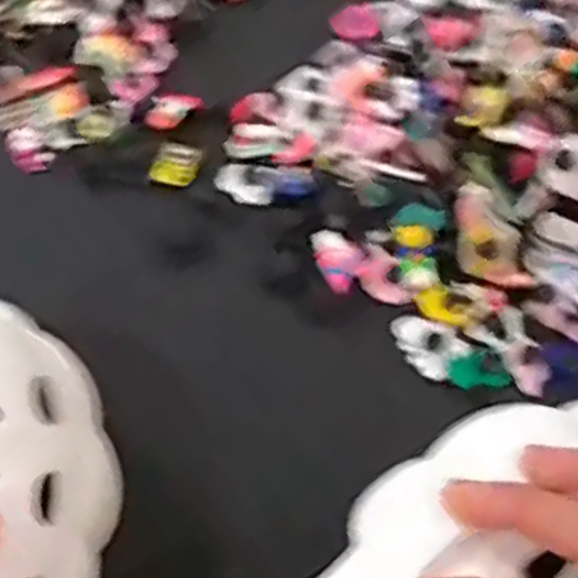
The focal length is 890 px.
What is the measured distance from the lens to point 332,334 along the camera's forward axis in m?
0.445

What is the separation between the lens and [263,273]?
1.490 feet

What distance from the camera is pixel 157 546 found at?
369 mm

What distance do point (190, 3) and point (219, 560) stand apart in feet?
1.108

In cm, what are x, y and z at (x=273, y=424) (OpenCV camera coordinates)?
(-0.8, 6.4, 41.4)

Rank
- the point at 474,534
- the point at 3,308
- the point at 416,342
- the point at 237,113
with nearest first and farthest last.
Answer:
the point at 474,534 < the point at 3,308 < the point at 416,342 < the point at 237,113

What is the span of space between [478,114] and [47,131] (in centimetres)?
23.6

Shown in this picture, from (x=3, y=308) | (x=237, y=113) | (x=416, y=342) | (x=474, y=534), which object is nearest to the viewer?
(x=474, y=534)

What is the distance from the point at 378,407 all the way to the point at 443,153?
14.7 centimetres

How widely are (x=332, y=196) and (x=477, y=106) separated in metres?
0.098

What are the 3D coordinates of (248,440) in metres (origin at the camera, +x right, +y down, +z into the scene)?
(-0.019, 0.071, 0.407)

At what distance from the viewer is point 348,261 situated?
46.2cm

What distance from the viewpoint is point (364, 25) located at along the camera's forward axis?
0.551m

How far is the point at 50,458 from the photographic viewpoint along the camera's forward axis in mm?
334

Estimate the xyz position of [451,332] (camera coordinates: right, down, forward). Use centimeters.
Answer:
(8.0, 2.3, 45.0)

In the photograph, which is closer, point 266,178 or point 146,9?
point 266,178

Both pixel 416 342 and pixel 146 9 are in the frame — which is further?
pixel 146 9

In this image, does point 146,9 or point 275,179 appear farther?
point 146,9

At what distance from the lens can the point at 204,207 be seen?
0.473 m

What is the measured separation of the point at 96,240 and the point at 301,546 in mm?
190

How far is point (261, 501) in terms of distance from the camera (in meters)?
0.393

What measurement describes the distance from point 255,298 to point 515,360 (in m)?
0.131

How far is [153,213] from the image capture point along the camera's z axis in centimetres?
46.7
